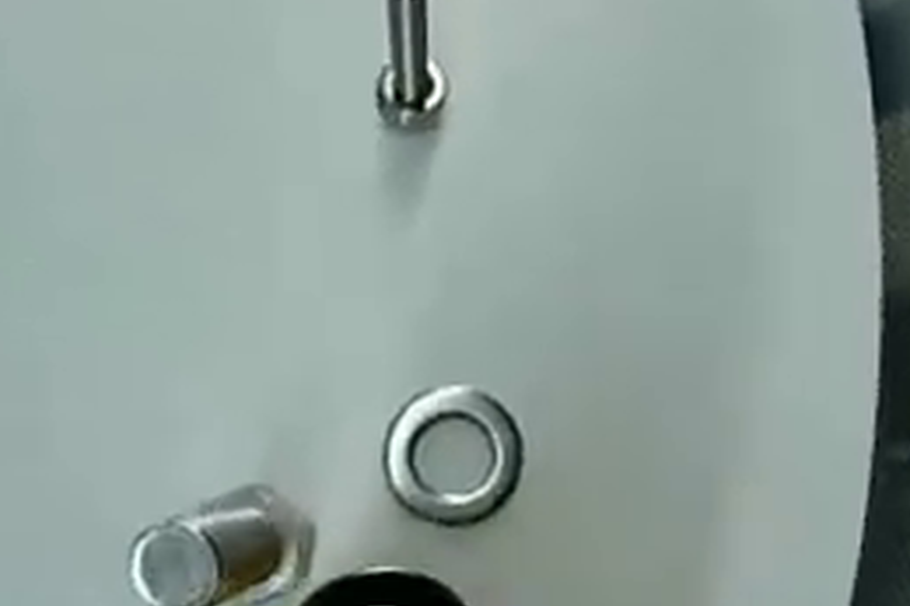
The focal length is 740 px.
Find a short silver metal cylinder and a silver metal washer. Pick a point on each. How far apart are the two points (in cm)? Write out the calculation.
Short silver metal cylinder: at (236, 544), depth ≈ 14.6 cm
Silver metal washer: at (439, 404), depth ≈ 20.2 cm
Offset in the image plane ≈ 5.2 cm
Depth offset = 20.2 − 14.6 = 5.6 cm
Total distance = √(offset in the image plane² + depth offset²) = √(5.2² + 5.6²) = 7.6 cm
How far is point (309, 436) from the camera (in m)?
0.20
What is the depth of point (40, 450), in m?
0.21
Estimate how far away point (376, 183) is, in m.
0.22
